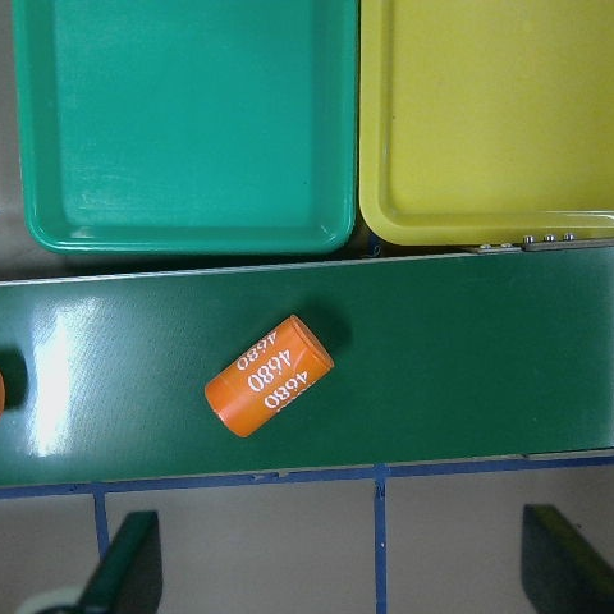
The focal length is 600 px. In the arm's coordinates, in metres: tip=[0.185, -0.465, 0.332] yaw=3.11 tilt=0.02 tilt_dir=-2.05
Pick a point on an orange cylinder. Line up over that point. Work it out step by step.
Orange cylinder: pixel (288, 358)
Going straight down, the gripper lands at: (309, 360)
Offset right in the picture ≈ -0.014 m
Offset up in the picture ≈ 0.001 m
Picture right, in the arm's axes = (cos(yaw), sin(yaw)) = (cos(3.11), sin(3.11)) = (-1.000, 0.032)
Picture up, in the arm's axes = (-sin(yaw), cos(yaw)) = (-0.032, -1.000)
Move = offset right × picture right + offset up × picture up = -0.014 × (-1.000, 0.032) + 0.001 × (-0.032, -1.000) = (0.014, -0.001) m
New position = tip + move = (0.185, -0.465) + (0.014, -0.001) = (0.199, -0.466) m
Length of the move = √(0.014² + (-0.001)²) = 0.014 m
Lined up to begin with (within 0.02 m)? 0.014 < 0.02, so yes
